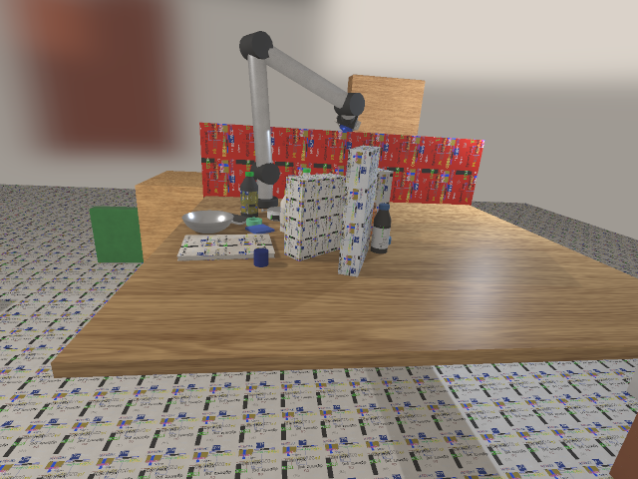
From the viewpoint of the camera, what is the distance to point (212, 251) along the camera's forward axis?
86.7 centimetres

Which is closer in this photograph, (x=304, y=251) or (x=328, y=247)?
(x=304, y=251)

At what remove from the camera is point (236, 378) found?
5.144ft

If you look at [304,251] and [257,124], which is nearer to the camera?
[304,251]

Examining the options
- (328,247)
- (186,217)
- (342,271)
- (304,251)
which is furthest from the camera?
(186,217)

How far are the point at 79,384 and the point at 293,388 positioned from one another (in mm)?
935

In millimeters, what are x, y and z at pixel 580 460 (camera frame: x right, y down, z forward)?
(989, 834, 1276)

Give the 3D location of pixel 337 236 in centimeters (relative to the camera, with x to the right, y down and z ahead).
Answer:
(5.2, -1.0, 95.3)

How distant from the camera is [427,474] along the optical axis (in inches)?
46.75

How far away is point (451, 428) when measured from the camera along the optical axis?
1.38 m

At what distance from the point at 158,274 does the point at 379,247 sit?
1.872 feet

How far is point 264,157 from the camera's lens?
52.05 inches

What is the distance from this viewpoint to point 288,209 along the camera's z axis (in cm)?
86.5

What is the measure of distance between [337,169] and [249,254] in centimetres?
82.3

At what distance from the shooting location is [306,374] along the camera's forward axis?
63.81 inches

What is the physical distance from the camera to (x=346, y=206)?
0.76 metres

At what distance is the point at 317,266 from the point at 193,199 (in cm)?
133.7

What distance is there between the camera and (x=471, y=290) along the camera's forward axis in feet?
2.54

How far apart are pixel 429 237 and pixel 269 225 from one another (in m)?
0.55

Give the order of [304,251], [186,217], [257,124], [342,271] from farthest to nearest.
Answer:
[257,124] → [186,217] → [304,251] → [342,271]

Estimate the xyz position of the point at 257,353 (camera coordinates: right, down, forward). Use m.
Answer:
(-0.094, 0.176, 0.520)

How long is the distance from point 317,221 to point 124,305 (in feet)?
1.54
